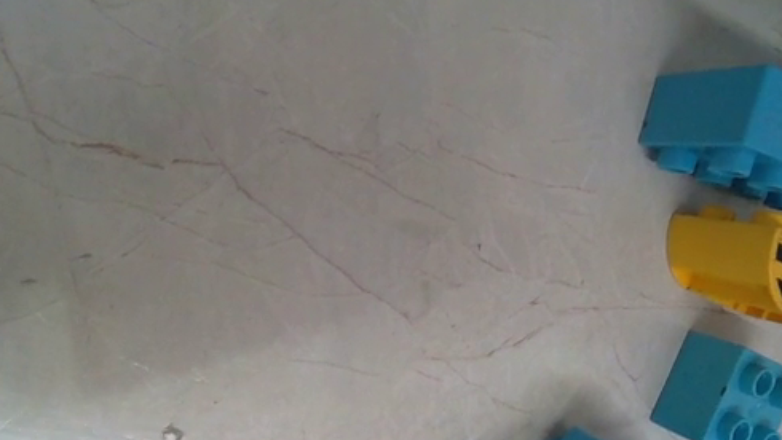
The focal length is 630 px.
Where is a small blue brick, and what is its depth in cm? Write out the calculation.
Position in the image: (725, 399)
Endpoints: (671, 372), (780, 421)
Apparent span = √((780 − 671)² + (421 − 372)²) = 120 px
Actual span ≈ 3.6 cm
Distance from the camera = focal length × actual span / apparent span = 630 × 3.6 / 120 = 18.9 cm
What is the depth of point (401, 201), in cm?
14.9
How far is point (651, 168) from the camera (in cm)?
17.7
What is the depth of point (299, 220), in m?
0.141
